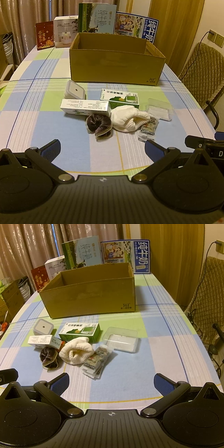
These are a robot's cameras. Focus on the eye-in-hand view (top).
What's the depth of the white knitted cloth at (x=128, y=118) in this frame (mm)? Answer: Approximately 301 mm
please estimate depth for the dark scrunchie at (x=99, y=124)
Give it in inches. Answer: Approximately 12.2 in
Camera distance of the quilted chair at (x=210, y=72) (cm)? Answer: Approximately 70.9 cm
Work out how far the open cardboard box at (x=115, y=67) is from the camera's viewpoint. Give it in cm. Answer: Approximately 41.6 cm
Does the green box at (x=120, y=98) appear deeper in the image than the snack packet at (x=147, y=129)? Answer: Yes
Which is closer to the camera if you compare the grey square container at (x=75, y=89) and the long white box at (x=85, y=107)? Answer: The long white box
